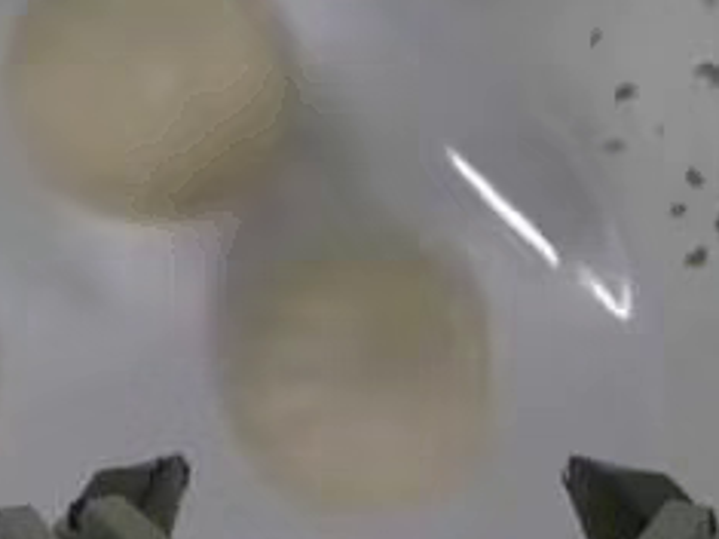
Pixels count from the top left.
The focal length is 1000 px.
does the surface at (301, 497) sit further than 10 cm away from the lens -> yes
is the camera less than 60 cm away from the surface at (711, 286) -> yes
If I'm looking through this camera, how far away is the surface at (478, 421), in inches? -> 12.3 in
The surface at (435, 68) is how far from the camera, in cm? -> 30.9 cm
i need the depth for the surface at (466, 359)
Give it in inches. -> 12.3 in
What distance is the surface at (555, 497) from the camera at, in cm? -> 31.7 cm
